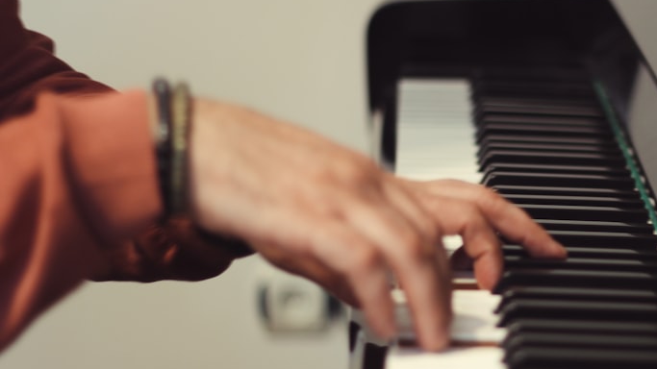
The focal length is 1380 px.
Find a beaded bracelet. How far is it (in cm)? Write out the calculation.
Position in the image: (178, 160)
Endpoints: (157, 80), (205, 241)
Span in pixels = √((205 − 157)² + (241 − 80)²) = 168 px
True span ≈ 7.2 cm
Depth = focal length × true span / span in pixels = 1380 × 7.2 / 168 = 59.1 cm
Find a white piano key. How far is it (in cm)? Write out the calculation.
Position in the image: (465, 317)
Endpoints: (395, 314), (497, 318)
Span in pixels = √((497 − 395)² + (318 − 314)²) = 102 px
True span ≈ 4.8 cm
Depth = focal length × true span / span in pixels = 1380 × 4.8 / 102 = 64.9 cm
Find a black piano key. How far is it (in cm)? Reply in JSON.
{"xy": [603, 360], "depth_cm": 59.9}
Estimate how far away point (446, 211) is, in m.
0.665
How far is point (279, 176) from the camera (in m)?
0.589
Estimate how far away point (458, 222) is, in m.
0.664
